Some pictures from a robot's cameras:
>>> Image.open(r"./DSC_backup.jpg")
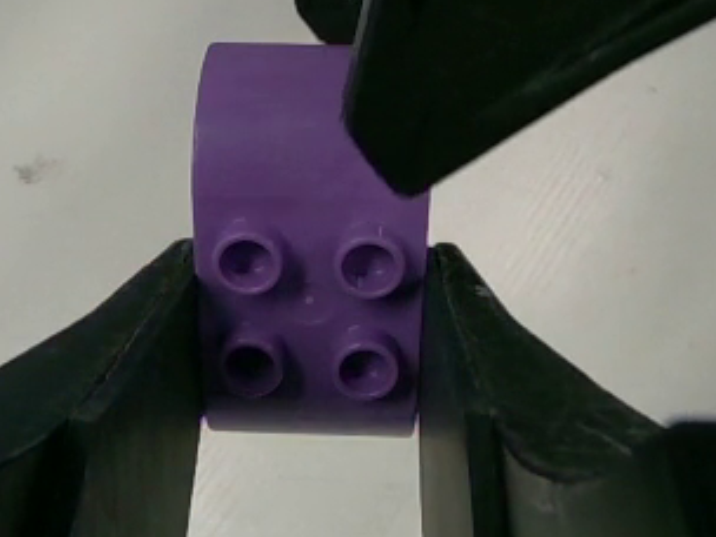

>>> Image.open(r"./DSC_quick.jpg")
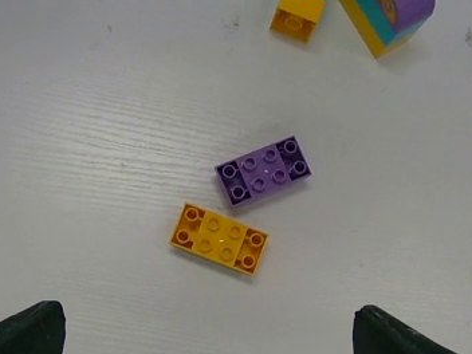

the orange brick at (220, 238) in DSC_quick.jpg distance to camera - 36.1 centimeters
